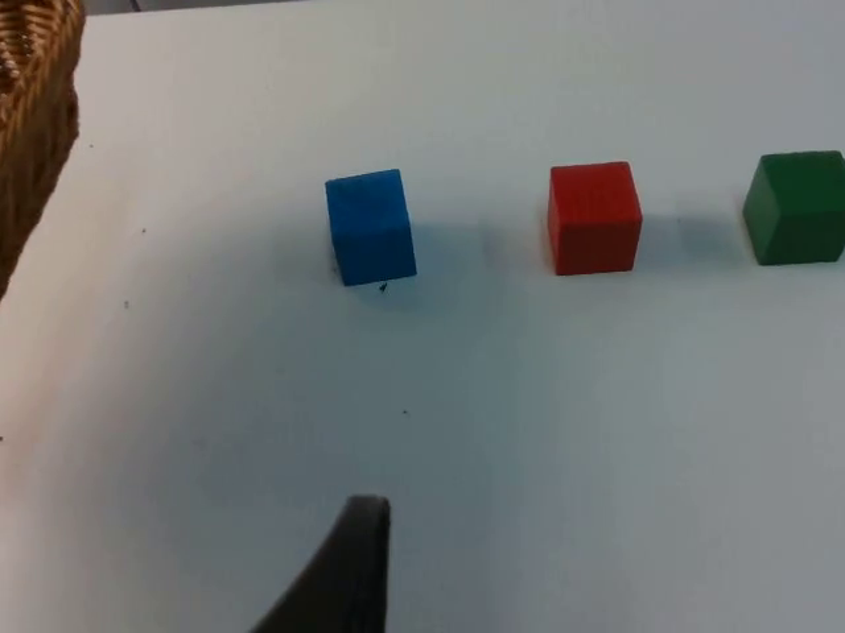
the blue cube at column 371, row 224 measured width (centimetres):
5
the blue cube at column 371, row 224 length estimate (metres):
0.07
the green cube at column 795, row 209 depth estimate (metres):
0.46
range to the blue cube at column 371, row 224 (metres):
0.49
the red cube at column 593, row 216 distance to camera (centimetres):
47
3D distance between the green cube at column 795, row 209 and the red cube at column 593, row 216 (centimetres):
11
